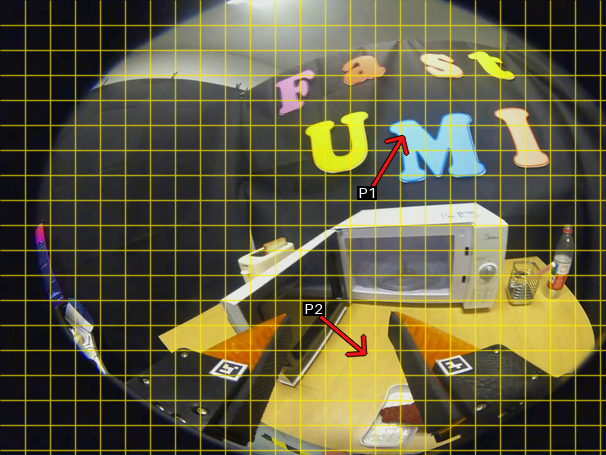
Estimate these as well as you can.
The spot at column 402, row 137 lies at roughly 0.67 m from the camera.
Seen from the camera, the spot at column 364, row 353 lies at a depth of 0.32 m.
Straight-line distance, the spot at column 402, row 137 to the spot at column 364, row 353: 0.83 m.
